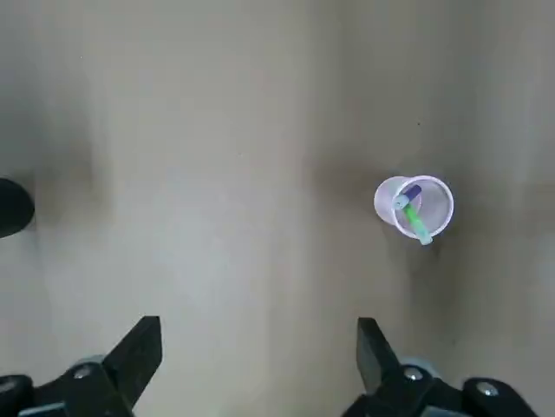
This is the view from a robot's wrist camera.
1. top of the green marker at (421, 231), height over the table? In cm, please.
11.7
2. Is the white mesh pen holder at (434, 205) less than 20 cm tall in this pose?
yes
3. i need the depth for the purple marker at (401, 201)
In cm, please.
49.1
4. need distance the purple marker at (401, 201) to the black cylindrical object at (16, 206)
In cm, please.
58.1
